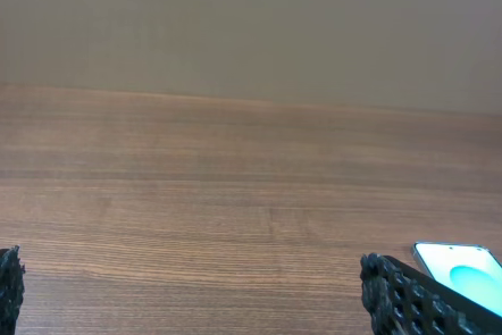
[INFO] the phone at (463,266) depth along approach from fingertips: 17.0 centimetres
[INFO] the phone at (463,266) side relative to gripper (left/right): right
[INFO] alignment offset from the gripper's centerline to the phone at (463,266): right 23.3 centimetres and down 16.9 centimetres
